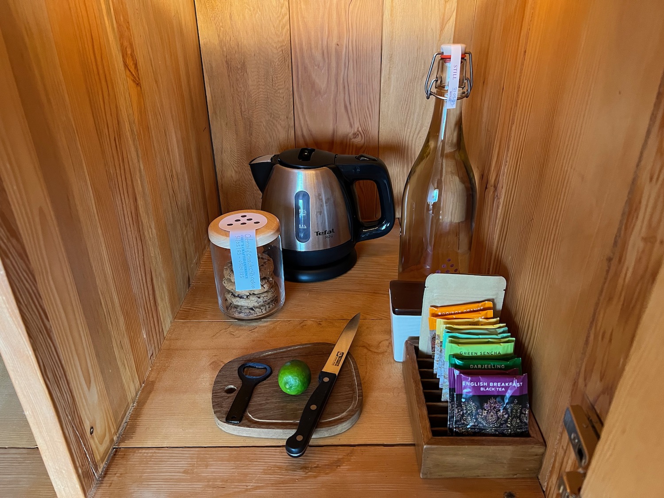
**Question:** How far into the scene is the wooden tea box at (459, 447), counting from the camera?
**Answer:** I'd say 56.1 centimeters.

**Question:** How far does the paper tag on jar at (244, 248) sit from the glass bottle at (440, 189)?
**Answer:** Estimated: 25.2 centimeters.

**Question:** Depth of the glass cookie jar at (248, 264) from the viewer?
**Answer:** Around 72.8 centimeters.

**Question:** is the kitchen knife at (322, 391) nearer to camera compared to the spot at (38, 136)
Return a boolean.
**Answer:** false

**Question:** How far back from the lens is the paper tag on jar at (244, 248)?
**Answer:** Depth: 72.2 centimeters.

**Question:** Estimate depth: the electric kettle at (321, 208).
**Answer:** Roughly 83.5 centimeters from the viewpoint.

